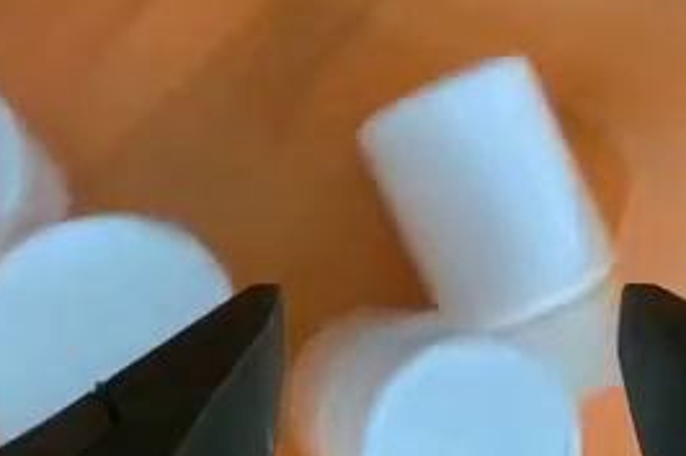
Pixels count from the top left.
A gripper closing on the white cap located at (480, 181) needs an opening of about 3.9 centimeters.
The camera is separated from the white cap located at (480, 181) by 16.9 centimeters.
